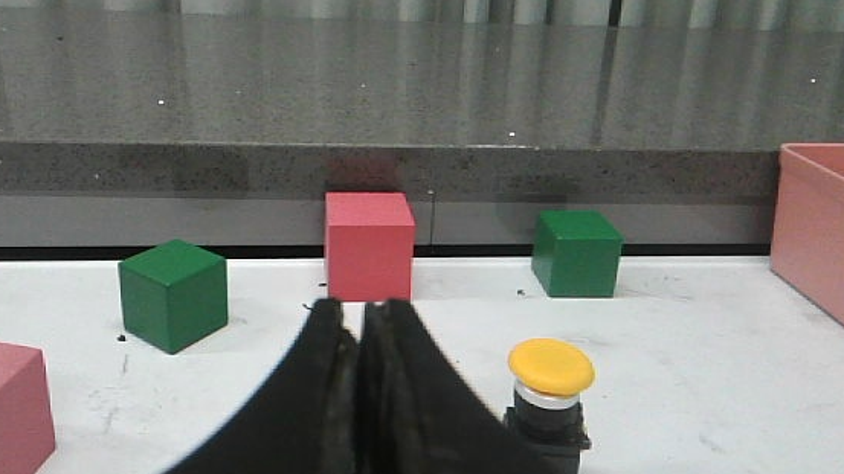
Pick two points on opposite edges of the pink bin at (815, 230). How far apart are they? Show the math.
Actual span ~ 12.0 cm
Opposite edges: (814, 144), (814, 301)
Span in pixels = 301 - 144 = 157 px
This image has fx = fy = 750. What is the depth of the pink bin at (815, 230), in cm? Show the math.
Distance from the camera = focal length * actual span / span in pixels = 750 * 12.0 / 157 = 57.3 cm
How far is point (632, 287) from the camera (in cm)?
56.8
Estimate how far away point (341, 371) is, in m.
0.10
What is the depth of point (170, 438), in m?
0.39
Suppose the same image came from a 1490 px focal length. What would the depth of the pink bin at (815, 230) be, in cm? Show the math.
Distance from the camera = focal length * actual span / span in pixels = 1490 * 12.0 / 157 = 113.9 cm
